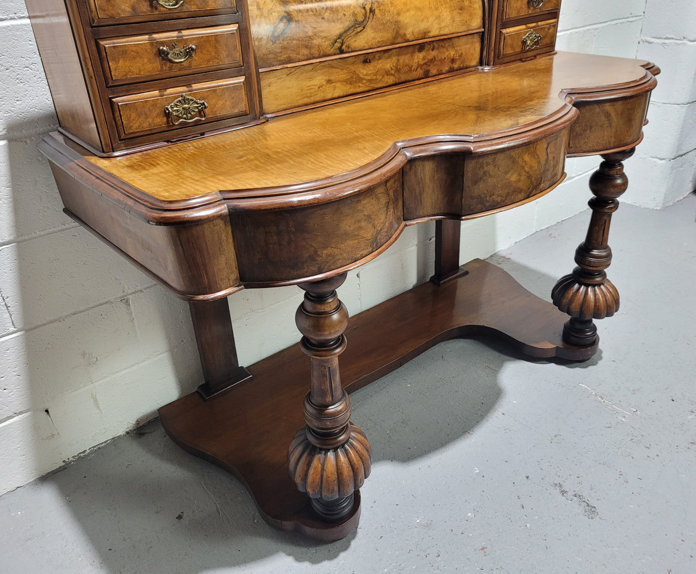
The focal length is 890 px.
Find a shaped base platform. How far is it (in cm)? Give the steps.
Position in the image: (365, 360)
Endpoints: (204, 457), (524, 291)
Size in pixels = √((524 − 204)² + (457 − 291)²) = 360 px
Actual size ≈ 102.3 cm
Distance from the camera = focal length × actual size ÷ size in pixels = 890 × 102.3 ÷ 360 = 252.9 cm
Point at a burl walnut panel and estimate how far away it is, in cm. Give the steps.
Position in the image: (367, 72)
Endpoints: (262, 92), (479, 49)
Size in pixels = √((479 − 262)² + (92 − 49)²) = 221 px
Actual size ≈ 53.7 cm
Distance from the camera = focal length × actual size ÷ size in pixels = 890 × 53.7 ÷ 221 = 216.3 cm
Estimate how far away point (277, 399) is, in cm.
242.8
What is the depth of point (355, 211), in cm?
168.8
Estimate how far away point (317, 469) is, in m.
1.973
